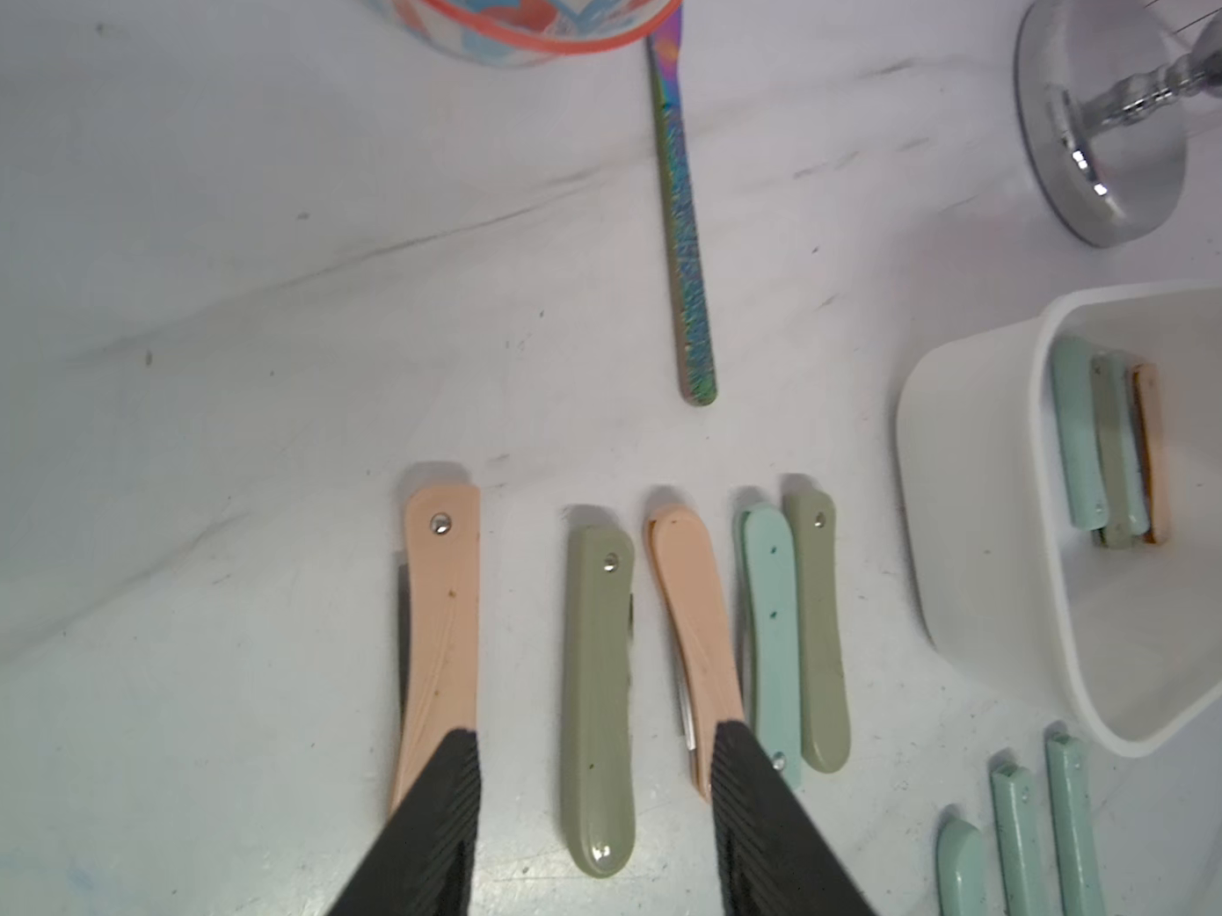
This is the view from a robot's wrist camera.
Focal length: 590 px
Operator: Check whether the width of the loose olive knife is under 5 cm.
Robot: Yes.
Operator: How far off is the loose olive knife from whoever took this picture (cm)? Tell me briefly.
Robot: Looks like 19 cm.
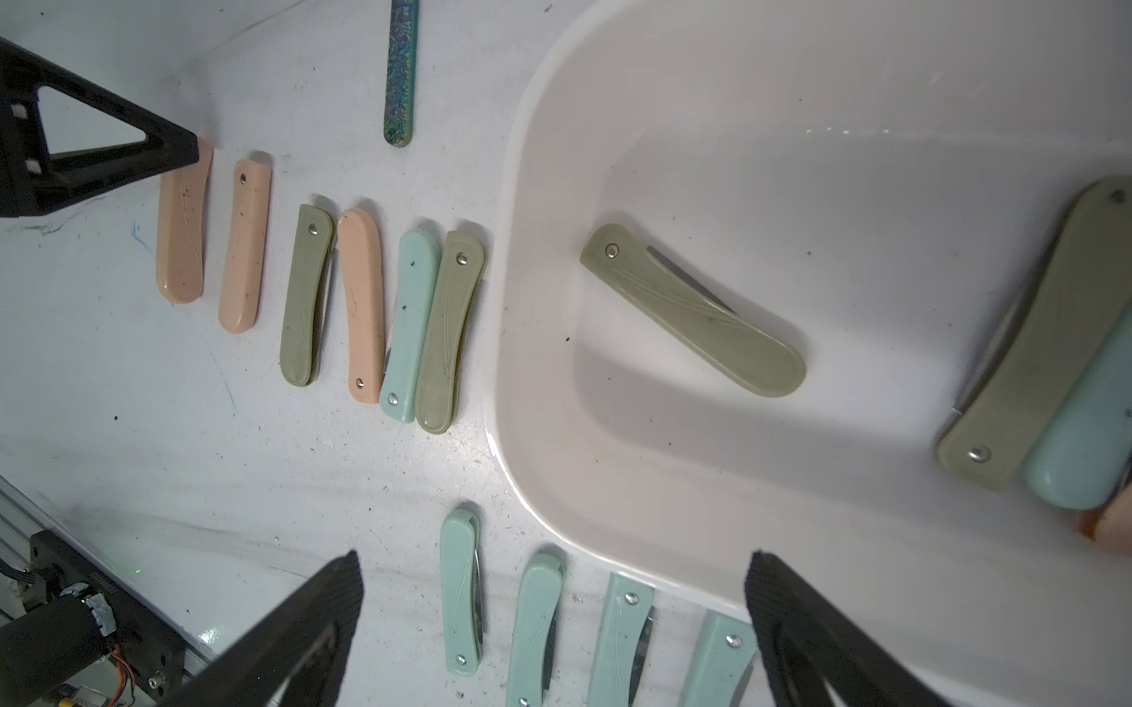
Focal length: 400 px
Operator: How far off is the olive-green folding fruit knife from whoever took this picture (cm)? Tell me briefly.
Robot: Looks like 17 cm.
